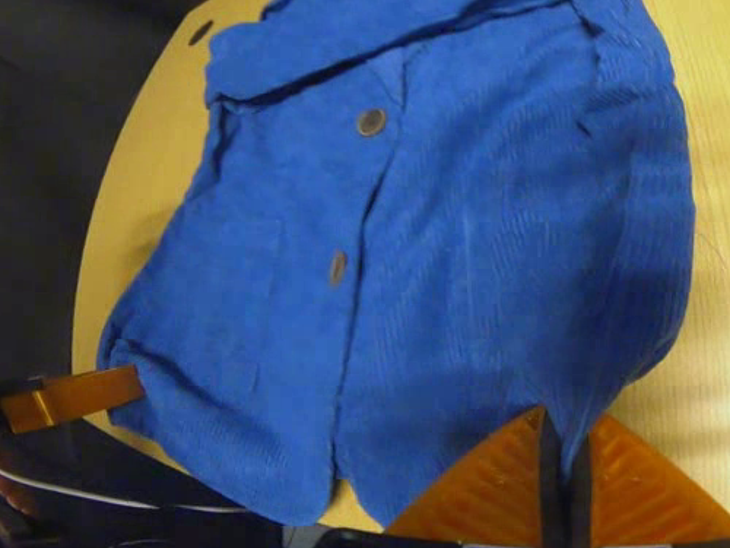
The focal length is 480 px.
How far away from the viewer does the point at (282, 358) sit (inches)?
10.9 in
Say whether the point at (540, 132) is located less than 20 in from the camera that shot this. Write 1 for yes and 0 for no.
1
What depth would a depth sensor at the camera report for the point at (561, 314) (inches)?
7.7 in
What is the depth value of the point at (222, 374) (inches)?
12.2 in
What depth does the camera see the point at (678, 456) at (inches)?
6.2 in
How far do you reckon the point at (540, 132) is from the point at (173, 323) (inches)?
12.0 in
